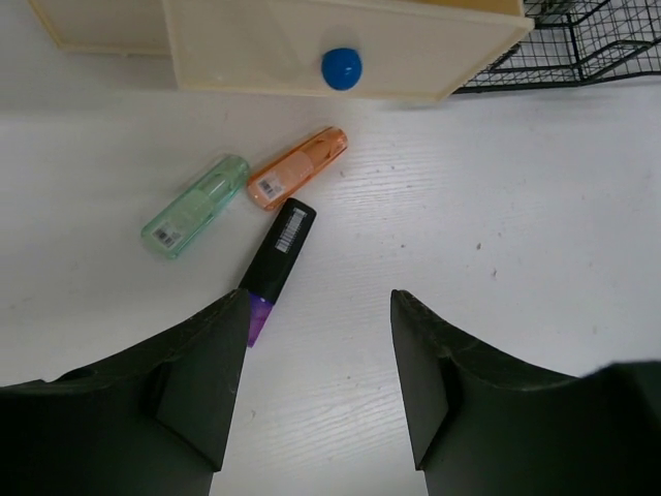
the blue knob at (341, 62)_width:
0.7 inches
